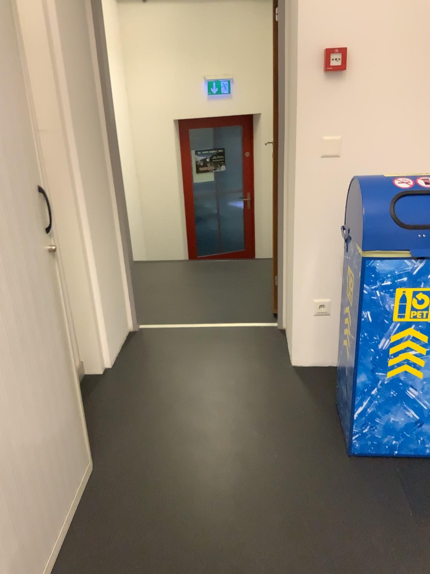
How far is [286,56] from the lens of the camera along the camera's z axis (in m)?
2.04

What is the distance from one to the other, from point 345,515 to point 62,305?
4.10ft

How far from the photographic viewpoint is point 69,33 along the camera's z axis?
2172mm

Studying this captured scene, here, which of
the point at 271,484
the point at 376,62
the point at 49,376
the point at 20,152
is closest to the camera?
the point at 20,152

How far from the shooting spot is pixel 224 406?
2285 millimetres

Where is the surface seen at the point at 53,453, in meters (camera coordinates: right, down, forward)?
(-0.52, 0.56, 1.57)

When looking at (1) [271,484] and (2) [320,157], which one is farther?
(2) [320,157]

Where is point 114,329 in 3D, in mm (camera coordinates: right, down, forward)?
(-583, 285, 2793)

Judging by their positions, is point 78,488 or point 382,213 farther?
point 78,488

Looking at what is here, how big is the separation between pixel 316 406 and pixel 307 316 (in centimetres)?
48

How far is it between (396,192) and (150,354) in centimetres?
169

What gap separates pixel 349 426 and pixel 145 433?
0.88 meters

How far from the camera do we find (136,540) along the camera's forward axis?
1.62 meters

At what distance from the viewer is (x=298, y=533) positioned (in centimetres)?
162

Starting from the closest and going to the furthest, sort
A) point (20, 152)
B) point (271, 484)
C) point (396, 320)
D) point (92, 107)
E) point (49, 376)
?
point (20, 152) < point (49, 376) < point (396, 320) < point (271, 484) < point (92, 107)

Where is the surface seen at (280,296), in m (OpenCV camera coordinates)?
(0.38, 0.09, 2.76)

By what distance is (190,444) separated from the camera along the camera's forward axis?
2.05 metres

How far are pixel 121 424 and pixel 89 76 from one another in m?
1.66

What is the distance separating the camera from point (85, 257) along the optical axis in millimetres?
2377

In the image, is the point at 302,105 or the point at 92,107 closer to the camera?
the point at 302,105

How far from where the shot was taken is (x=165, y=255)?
4.97 metres

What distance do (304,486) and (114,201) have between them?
177 cm

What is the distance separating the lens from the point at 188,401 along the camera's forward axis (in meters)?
2.33
